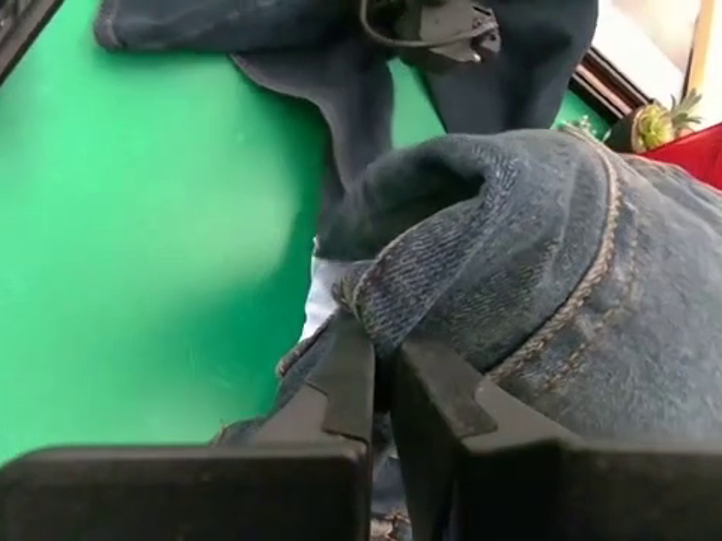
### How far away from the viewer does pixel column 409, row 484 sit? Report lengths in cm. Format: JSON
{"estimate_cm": 8.5}

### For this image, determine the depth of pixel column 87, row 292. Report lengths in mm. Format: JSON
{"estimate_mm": 382}

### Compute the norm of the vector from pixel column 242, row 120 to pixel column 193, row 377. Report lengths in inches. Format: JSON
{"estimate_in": 9.6}

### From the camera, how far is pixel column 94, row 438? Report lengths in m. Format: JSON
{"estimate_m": 0.370}

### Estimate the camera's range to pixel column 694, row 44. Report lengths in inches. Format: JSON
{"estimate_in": 33.2}

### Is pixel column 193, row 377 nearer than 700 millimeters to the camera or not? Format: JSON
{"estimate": true}

